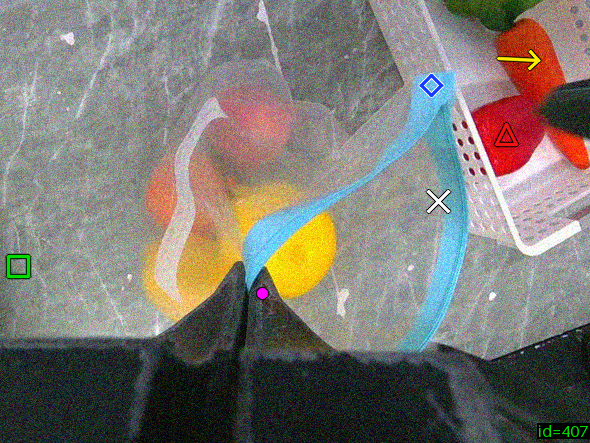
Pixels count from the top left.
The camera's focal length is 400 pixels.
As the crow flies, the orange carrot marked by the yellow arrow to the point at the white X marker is 0.164m.
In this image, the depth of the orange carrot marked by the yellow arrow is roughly 0.402m.
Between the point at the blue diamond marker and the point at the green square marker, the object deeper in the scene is the point at the green square marker.
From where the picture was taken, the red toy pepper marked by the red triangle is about 0.369m away.
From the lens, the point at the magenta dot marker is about 0.108m away.
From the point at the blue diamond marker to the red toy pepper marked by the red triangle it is 0.258m.
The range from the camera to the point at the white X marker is 0.434m.
